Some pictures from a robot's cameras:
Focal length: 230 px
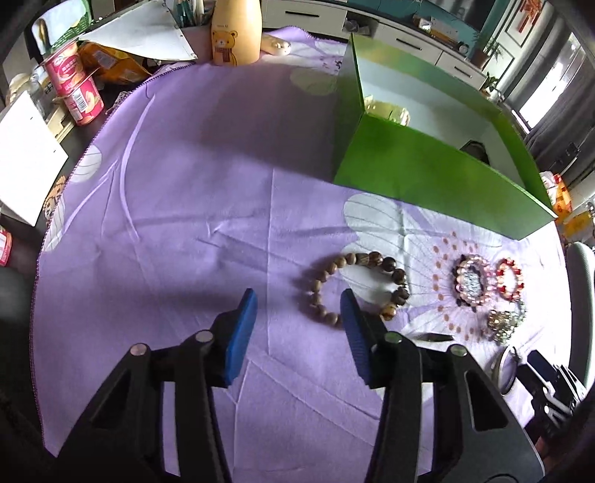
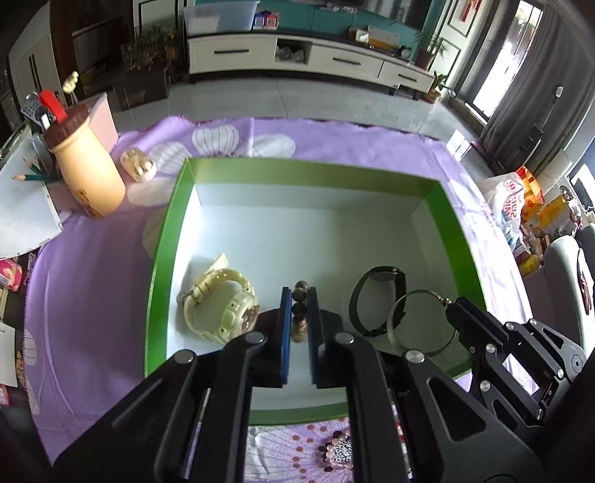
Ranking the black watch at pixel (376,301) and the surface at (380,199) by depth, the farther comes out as the surface at (380,199).
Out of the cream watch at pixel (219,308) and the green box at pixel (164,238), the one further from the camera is the cream watch.
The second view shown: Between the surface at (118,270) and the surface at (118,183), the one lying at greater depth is the surface at (118,183).
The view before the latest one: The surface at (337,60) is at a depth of 28.7 cm.
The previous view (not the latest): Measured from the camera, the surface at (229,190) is 16.1 cm away.
